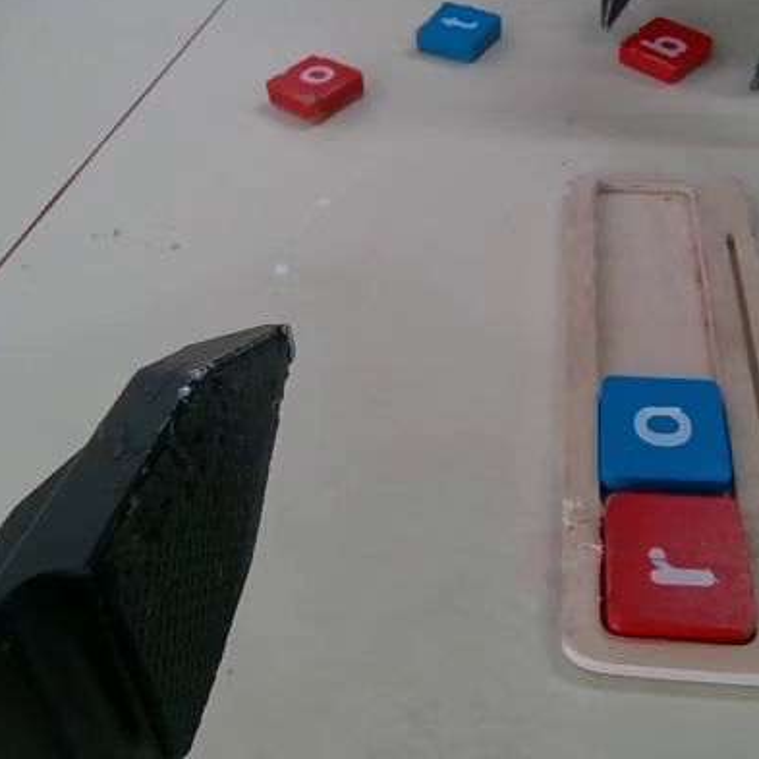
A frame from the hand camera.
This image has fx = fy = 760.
(1) Which do you think is wider in real life, the wooden tray at x=667, y=290 or the small blue block at x=663, y=435?
Solution: the wooden tray
(2) The wooden tray at x=667, y=290 remains still. In the picture, must the small blue block at x=663, y=435 travel down or up to get to it?
Solution: up
(3) Which direction on screen, down or up, brings the red block at x=674, y=547 to the wooden tray at x=667, y=290?
Solution: up
